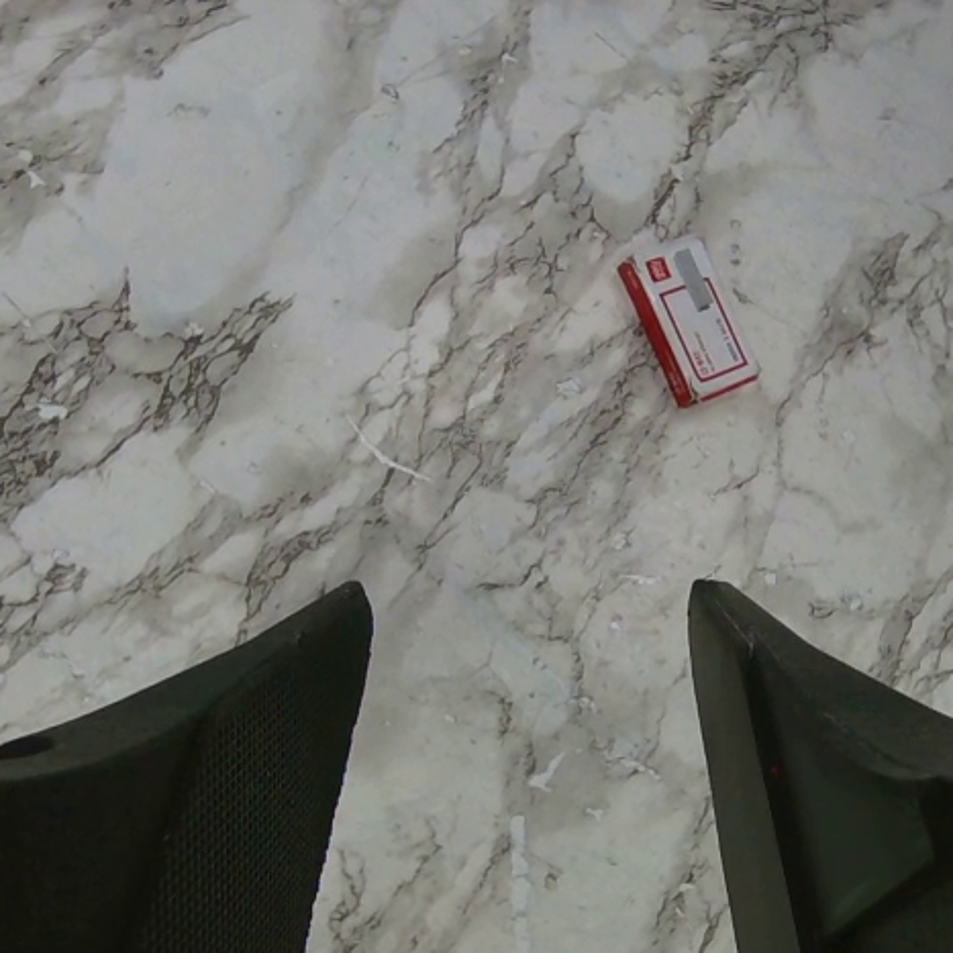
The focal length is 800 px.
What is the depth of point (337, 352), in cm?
31.1
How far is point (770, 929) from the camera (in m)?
0.094
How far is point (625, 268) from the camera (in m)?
0.349
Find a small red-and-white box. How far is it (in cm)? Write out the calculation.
Location: (672, 284)
Opposite edges: (657, 247), (721, 393)
Span in the image = sqrt((721 - 657)**2 + (393 - 247)**2) = 159 px
Real span ~ 6.9 cm
Distance = focal length * real span / span in the image = 800 * 6.9 / 159 = 34.7 cm
